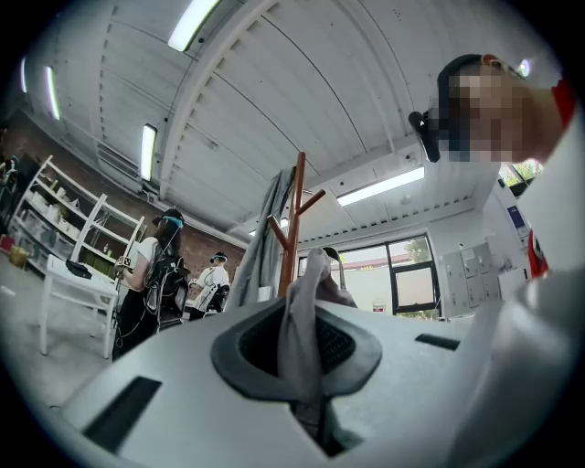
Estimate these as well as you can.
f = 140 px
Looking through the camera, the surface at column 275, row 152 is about 66.5 in away.
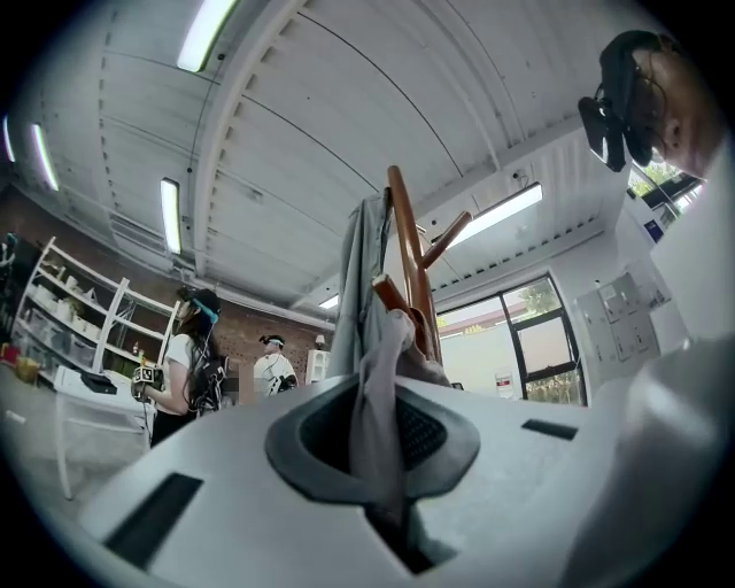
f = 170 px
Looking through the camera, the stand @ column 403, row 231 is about 10.2 in away.
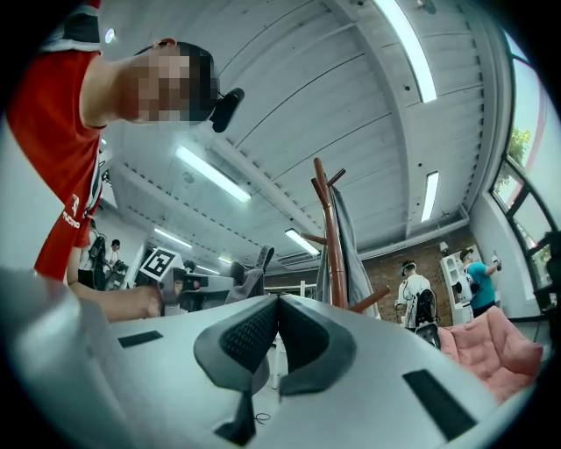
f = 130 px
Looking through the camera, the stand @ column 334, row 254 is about 11.4 in away.
